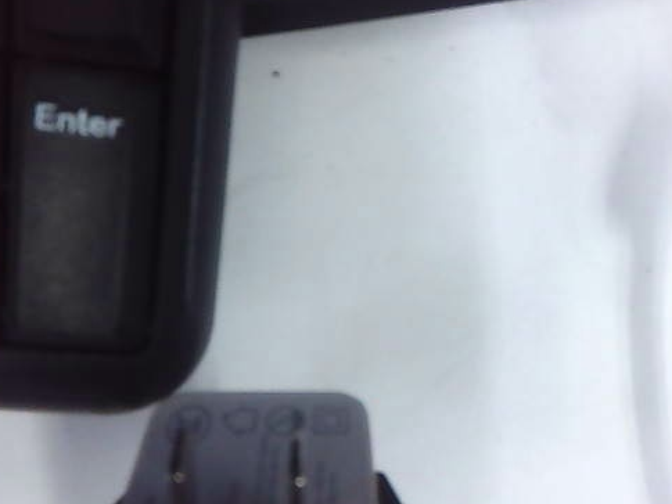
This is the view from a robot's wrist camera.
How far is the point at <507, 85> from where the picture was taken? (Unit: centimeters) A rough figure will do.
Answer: Approximately 13 centimeters.
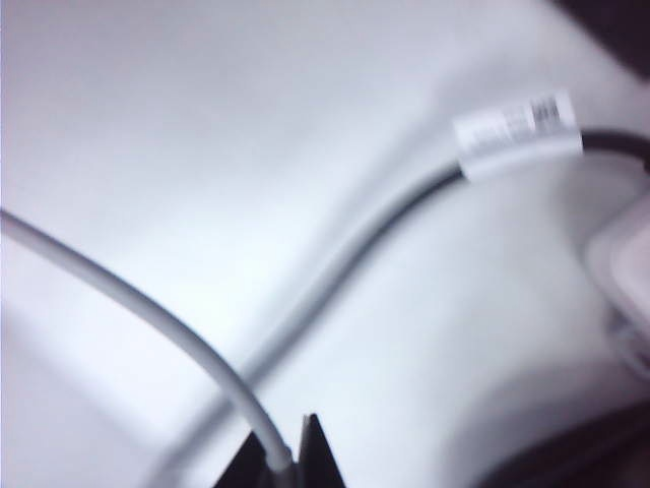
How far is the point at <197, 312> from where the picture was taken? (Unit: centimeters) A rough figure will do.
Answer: Approximately 20 centimeters.
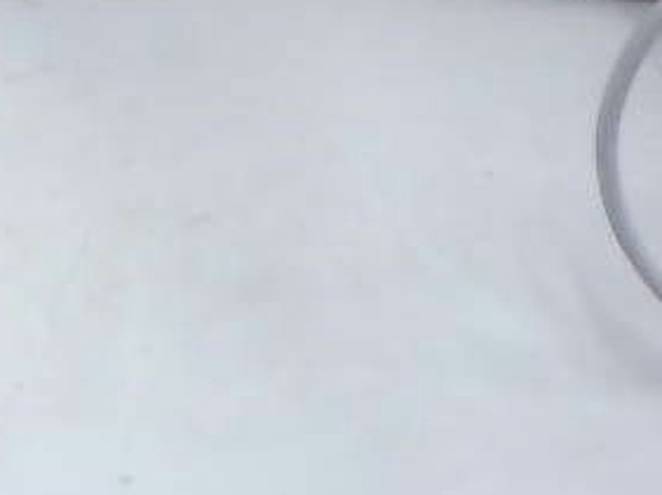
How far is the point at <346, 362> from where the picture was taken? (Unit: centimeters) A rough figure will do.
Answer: Approximately 22 centimeters.
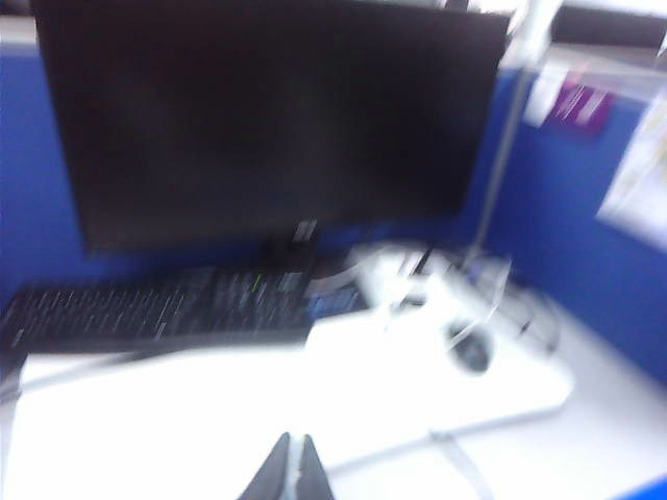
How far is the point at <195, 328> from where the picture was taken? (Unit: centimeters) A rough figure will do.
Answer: Approximately 69 centimeters.
